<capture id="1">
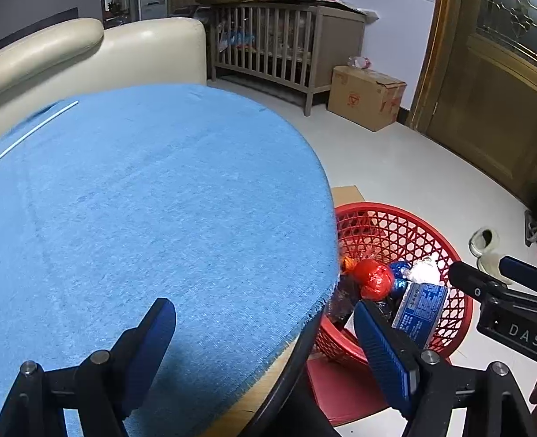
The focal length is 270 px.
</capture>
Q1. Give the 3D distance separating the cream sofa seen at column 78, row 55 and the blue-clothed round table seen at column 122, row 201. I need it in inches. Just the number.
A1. 24.2

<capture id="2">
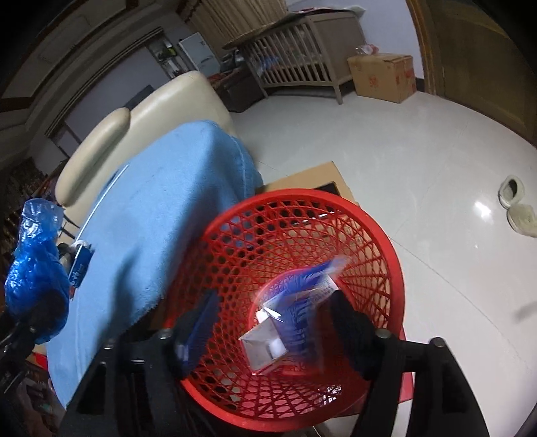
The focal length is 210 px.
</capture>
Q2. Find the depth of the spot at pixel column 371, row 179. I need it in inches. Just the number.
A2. 35.2

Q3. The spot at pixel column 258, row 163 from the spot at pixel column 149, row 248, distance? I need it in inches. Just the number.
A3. 50.6

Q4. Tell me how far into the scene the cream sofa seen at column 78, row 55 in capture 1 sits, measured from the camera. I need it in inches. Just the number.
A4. 20.4

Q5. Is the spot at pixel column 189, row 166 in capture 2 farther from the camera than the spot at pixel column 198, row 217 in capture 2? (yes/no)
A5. Yes

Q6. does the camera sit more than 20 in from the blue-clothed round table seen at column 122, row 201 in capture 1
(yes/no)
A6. No

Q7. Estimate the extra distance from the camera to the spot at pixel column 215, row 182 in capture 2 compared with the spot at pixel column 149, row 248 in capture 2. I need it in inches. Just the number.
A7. 2.2

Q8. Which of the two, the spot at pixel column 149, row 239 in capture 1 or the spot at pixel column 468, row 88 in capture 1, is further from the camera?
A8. spot at pixel column 468, row 88 in capture 1

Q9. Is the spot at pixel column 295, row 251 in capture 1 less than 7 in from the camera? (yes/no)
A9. No

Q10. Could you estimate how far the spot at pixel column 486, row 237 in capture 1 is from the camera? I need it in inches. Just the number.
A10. 42.2

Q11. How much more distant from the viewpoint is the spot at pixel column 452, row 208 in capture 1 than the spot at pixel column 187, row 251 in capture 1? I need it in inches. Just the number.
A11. 41.6

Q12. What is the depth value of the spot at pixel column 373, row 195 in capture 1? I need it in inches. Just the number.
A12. 51.5

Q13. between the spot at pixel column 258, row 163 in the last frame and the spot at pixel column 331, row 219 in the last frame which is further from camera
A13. spot at pixel column 258, row 163 in the last frame

